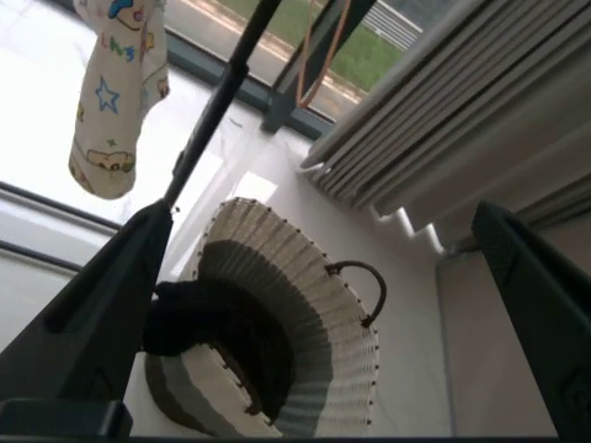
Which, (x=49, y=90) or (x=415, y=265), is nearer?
(x=49, y=90)

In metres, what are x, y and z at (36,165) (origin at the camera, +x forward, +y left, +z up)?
(0.965, 0.641, 0.139)

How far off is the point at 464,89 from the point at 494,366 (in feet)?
2.866

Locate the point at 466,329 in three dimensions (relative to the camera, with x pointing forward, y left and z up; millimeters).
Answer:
(1411, -606, -382)

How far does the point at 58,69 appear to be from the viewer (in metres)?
1.057

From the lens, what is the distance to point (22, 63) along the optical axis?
1015 millimetres

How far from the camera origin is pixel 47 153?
986 millimetres

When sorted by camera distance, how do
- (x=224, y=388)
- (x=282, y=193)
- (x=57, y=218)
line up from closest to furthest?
(x=224, y=388) → (x=57, y=218) → (x=282, y=193)

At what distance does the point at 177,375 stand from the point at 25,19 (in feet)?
3.373

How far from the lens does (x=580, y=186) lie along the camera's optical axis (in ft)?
4.289

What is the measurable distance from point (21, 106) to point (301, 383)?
0.978 m

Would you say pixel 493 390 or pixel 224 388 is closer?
pixel 224 388

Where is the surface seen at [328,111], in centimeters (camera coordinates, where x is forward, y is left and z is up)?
(151.1, -12.5, 41.8)

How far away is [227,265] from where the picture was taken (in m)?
0.936

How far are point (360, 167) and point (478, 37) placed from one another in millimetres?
549

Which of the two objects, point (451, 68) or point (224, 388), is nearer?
point (224, 388)

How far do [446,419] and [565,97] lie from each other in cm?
108.6

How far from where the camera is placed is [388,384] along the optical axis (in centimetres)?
130.2

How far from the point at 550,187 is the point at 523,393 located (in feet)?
2.186

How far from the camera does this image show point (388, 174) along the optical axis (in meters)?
1.389

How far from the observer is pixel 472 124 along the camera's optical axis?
1.154m

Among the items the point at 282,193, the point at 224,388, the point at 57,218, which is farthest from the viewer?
the point at 282,193

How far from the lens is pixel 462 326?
1.422 meters
